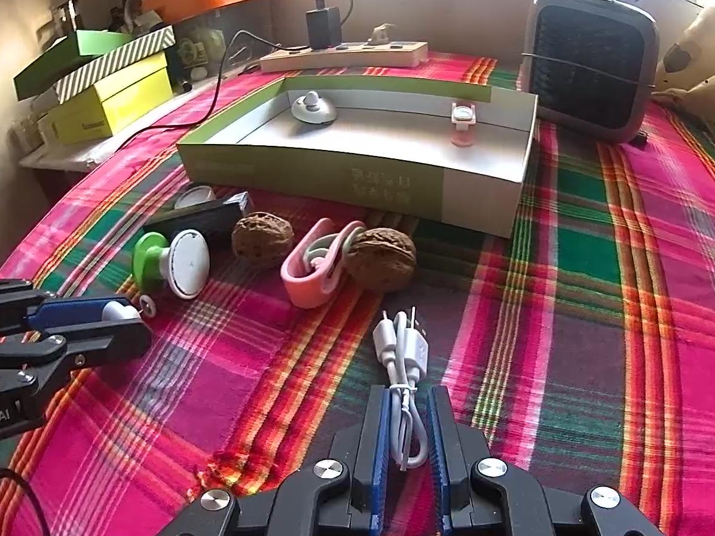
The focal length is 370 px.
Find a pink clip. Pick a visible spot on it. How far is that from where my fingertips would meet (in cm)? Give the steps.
Where the fingertips would meet: at (406, 405), depth ≈ 12.9 cm
Pink clip: at (311, 277), depth ≈ 14.7 cm
Ahead = object depth − fingertip depth = 14.7 − 12.9 = 1.8 cm
Right of the fingertips ≈ -3.9 cm
Down from the fingertips ≈ -4.7 cm
Straight-line distance = √(ahead² + right² + down²) = √(1.8² + (-3.9)² + (-4.7)²) = 6.4 cm
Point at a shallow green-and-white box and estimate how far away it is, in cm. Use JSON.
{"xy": [371, 142], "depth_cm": 25.7}
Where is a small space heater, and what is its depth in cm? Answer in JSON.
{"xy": [590, 56], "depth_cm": 21.9}
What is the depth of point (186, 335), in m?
0.151
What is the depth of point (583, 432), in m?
0.119
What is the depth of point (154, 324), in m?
0.156
